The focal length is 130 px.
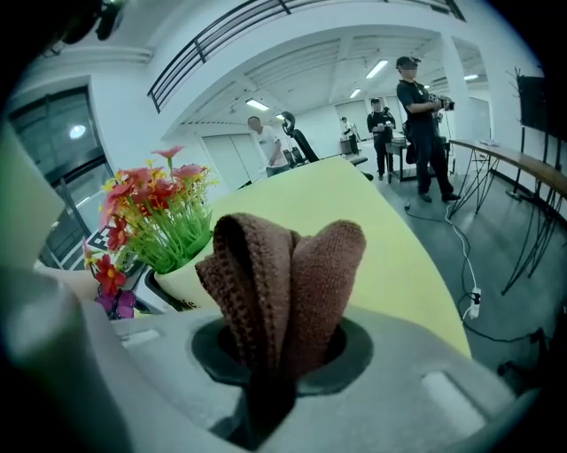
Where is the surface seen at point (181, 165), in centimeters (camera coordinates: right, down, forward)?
(-235.8, -140.9, 242.4)

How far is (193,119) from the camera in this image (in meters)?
2.401

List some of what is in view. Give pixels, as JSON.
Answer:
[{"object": "brown cloth", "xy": [284, 284]}]

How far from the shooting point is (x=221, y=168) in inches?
148.92

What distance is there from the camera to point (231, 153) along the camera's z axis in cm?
423.7

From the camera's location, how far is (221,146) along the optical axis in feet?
12.388

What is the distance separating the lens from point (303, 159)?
6102mm

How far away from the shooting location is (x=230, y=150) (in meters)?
4.214

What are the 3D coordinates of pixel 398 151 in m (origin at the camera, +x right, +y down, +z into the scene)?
(1.633, -1.106, 1.439)

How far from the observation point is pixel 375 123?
1.813 meters

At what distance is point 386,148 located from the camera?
166.7cm
